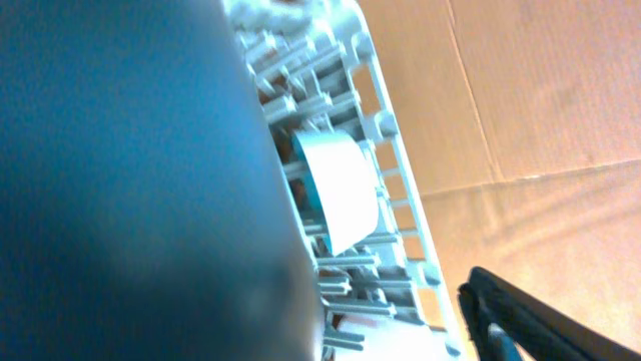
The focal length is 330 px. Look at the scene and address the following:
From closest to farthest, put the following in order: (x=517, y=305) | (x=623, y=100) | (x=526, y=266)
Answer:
1. (x=517, y=305)
2. (x=623, y=100)
3. (x=526, y=266)

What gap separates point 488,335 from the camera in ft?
0.25

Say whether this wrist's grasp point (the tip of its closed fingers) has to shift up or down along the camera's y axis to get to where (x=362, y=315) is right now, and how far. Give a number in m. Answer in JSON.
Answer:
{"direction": "down", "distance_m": 0.116}

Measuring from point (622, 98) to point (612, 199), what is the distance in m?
0.11

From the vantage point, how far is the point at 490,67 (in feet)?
1.25

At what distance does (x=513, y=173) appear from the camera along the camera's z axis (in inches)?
15.79

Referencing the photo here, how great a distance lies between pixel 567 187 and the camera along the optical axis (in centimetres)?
37.0

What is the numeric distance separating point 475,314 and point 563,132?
14.59 inches

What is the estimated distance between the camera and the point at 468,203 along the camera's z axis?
0.45m

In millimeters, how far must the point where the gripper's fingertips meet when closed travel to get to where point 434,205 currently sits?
419

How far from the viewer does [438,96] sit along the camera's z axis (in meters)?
0.43

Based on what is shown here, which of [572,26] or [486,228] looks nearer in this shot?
[572,26]

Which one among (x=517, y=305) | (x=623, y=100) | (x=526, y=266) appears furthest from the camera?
(x=526, y=266)

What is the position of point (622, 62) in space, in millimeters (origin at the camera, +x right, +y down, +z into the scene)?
(295, -112, 312)

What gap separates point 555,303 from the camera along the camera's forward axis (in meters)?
0.41

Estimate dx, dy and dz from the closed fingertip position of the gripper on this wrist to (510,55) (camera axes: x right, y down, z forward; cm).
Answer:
(21.9, -17.5, 27.1)

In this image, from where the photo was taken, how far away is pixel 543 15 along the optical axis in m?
0.34

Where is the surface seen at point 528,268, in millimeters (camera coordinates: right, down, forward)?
(277, 117, 424)

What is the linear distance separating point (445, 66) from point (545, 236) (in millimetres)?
246

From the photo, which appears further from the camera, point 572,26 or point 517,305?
point 572,26

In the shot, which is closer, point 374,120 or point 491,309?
point 491,309

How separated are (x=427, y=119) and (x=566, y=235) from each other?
0.715 feet

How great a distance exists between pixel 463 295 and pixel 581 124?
36.6 cm

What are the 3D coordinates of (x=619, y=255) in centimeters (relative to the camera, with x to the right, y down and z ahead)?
(33.7, 8.5, 35.9)

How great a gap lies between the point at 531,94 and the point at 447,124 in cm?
10.0

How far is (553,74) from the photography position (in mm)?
347

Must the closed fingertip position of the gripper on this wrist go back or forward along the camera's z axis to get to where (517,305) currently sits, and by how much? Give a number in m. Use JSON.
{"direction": "back", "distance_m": 0.027}
